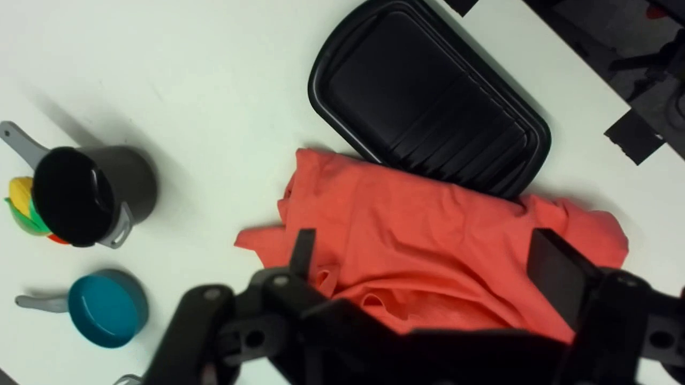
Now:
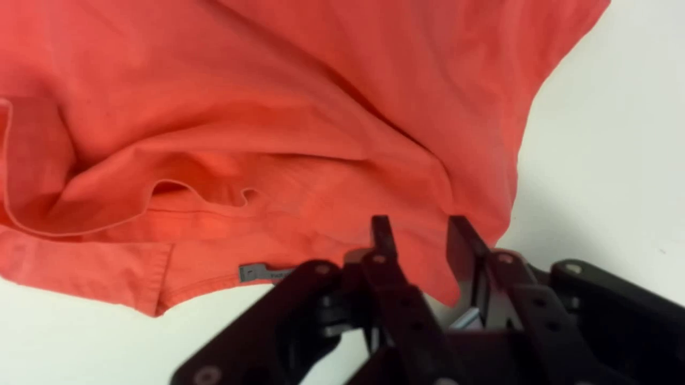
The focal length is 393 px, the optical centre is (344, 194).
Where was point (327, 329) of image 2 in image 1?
on the gripper
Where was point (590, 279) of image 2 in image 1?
on the gripper
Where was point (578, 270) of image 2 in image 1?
on the gripper
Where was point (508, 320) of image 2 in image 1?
on the gripper
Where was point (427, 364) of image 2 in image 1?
on the gripper
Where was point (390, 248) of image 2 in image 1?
on the gripper
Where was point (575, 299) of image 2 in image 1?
on the gripper
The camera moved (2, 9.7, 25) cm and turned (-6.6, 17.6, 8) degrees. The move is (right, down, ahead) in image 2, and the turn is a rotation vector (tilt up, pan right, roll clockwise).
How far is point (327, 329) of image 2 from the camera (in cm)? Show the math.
Match in image 1: it moves with the camera, so can't triangulate
Depth by eye: about 12.0 cm
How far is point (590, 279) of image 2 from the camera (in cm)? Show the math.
Match in image 1: it moves with the camera, so can't triangulate
Depth by eye: about 11.4 cm
